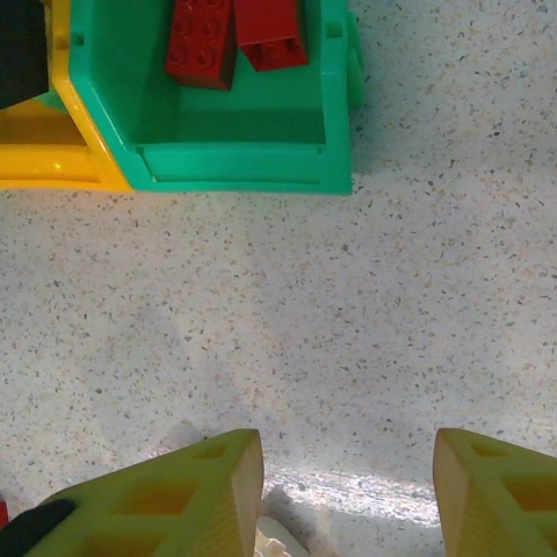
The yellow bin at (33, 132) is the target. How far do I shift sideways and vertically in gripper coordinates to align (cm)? 19.8 centimetres to the left, 3.1 centimetres up
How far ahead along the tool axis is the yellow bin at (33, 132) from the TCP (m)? 0.230 metres
